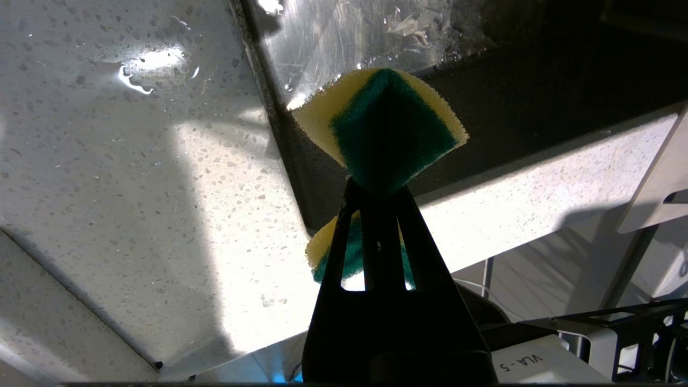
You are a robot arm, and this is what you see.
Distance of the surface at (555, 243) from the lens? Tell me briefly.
Maybe 77.0 cm.
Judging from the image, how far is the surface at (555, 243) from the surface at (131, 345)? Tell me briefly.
It's about 80.6 cm.
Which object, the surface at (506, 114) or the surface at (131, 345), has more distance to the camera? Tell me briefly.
The surface at (506, 114) sits farther back.
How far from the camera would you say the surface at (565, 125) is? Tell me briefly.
Around 32.3 cm.
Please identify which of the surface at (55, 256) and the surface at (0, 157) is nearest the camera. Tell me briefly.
The closer one is the surface at (0, 157).
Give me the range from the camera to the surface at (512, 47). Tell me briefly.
That's 44.6 cm.
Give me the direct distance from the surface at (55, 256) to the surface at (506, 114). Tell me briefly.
Looks like 38.2 cm.
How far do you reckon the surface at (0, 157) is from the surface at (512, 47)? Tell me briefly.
Around 50.4 cm, point to point.
